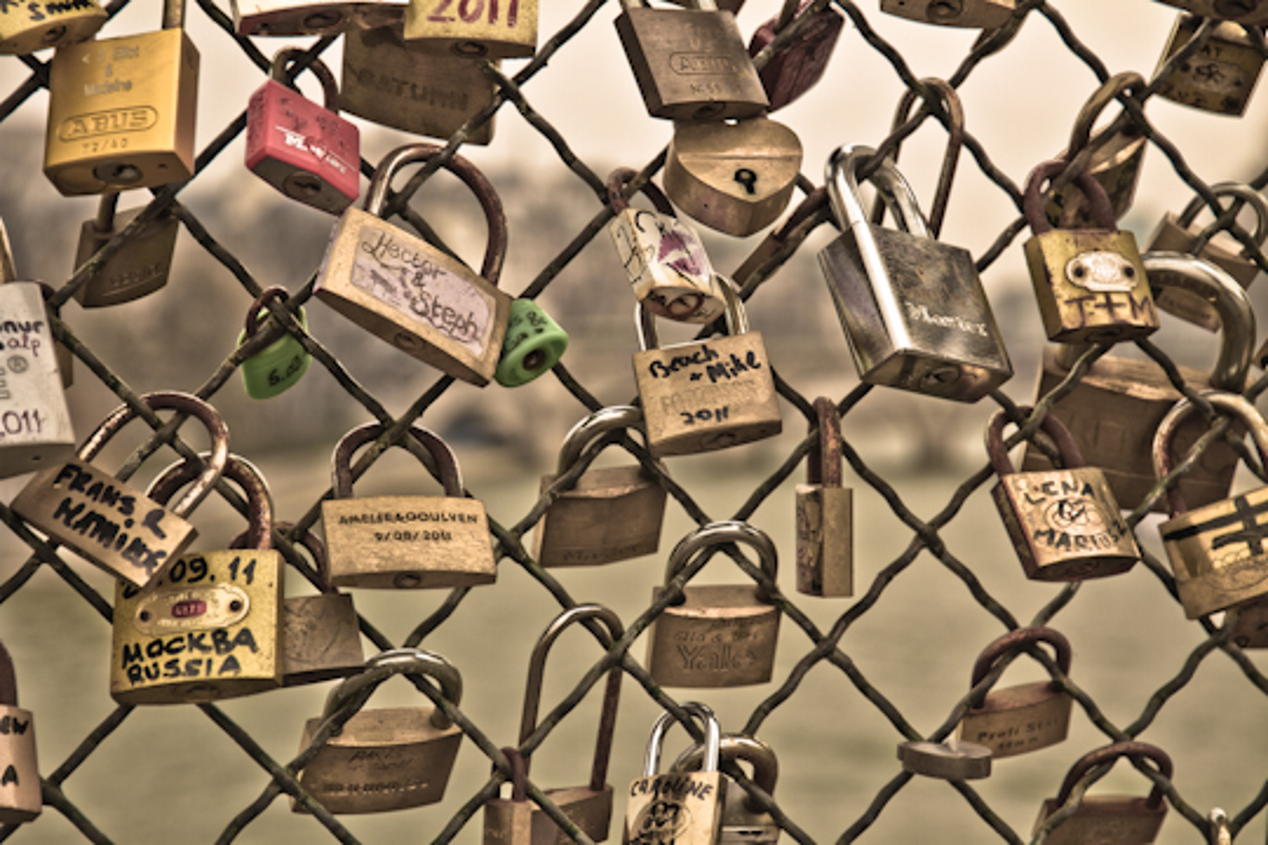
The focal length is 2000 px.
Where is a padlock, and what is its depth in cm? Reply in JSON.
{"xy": [1149, 395], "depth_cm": 63.4}
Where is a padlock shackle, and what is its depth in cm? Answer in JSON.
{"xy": [606, 691], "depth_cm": 59.7}
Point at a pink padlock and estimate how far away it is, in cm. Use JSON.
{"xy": [304, 142], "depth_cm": 51.7}
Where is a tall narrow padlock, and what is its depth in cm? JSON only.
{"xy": [907, 294], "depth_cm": 55.1}
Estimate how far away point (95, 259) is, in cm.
53.8
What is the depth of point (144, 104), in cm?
50.8
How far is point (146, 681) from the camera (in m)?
0.514
